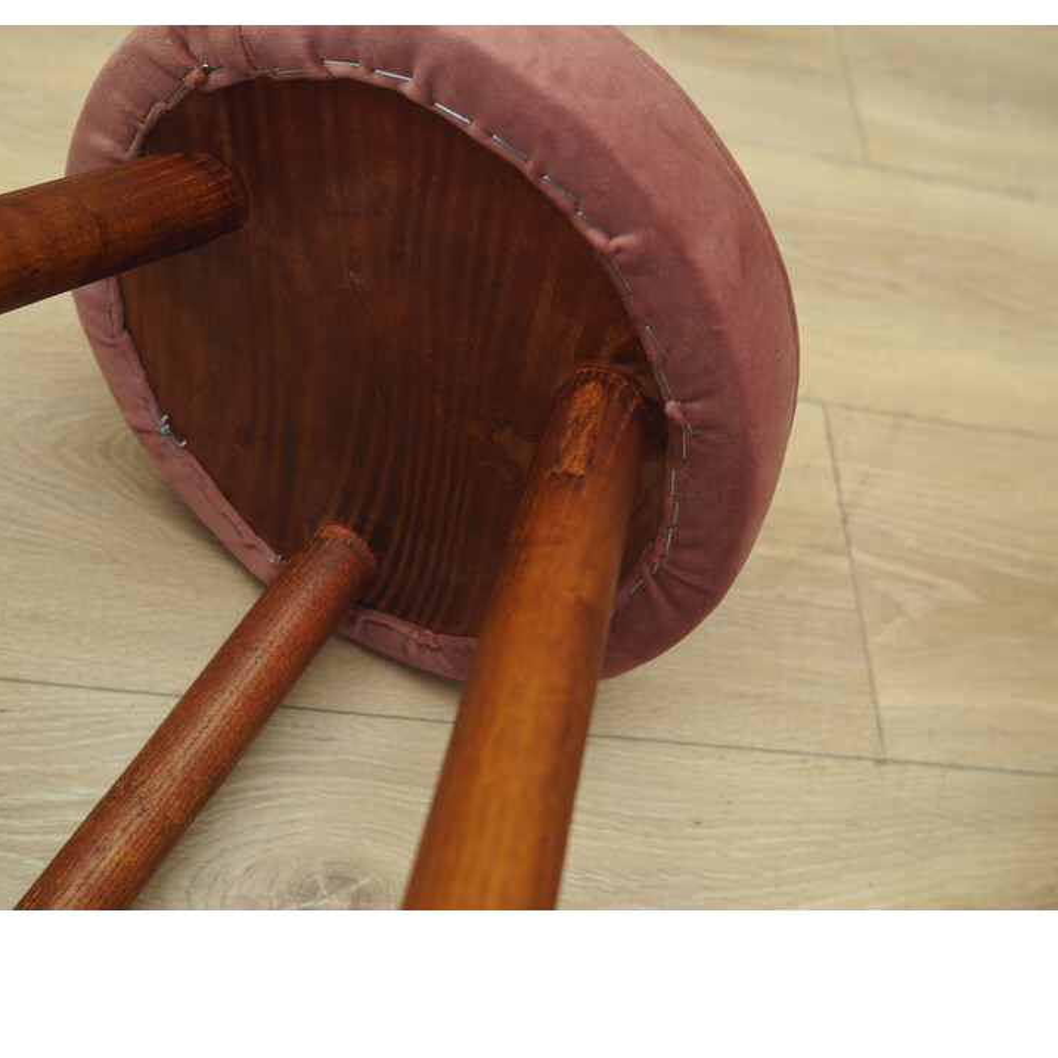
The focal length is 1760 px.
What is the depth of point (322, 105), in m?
0.77
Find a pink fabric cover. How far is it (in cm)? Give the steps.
Pixel: (617, 208)
Edge pixels: (139, 31), (782, 444)
Size in the image = √((782 - 139)² + (444 - 31)²) = 764 px
Real size ≈ 32.4 cm
Distance = focal length · real size / size in the image = 1760 · 32.4 / 764 = 74.6 cm
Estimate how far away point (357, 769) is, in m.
0.95
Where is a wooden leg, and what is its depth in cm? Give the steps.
Pixel: (537, 666)
Edge pixels: (475, 905), (613, 374)
Size in the image = √((613 - 475)² + (905 - 374)²) = 549 px
Real size ≈ 20.4 cm
Distance = focal length · real size / size in the image = 1760 · 20.4 / 549 = 65.4 cm
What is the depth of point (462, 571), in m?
0.91
